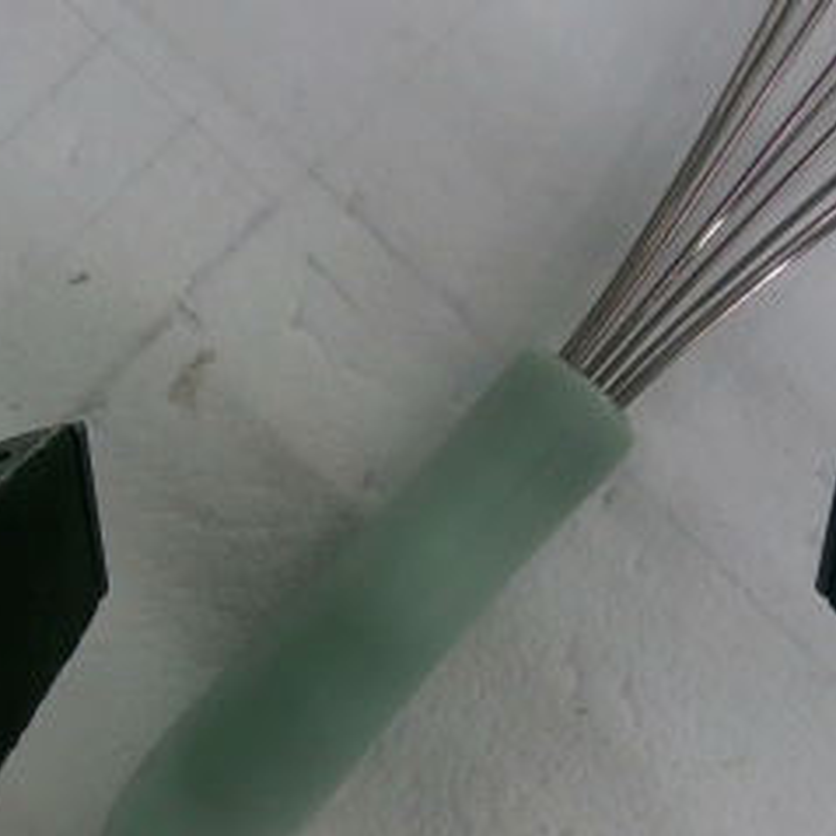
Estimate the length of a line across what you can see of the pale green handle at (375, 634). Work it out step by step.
Real size: about 2.0 cm
Edge pixels: (323, 585), (422, 679)
Size in the image = sqrt((422 - 323)^2 + (679 - 585)^2) = 137 px
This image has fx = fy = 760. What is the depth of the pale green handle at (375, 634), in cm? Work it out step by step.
Distance = focal length * real size / size in the image = 760 * 2.0 / 137 = 11.1 cm
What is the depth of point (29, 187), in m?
0.12
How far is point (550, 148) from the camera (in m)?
0.13
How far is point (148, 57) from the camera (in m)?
0.12
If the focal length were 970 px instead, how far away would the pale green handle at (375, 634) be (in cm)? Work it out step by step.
Distance = focal length * real size / size in the image = 970 * 2.0 / 137 = 14.2 cm
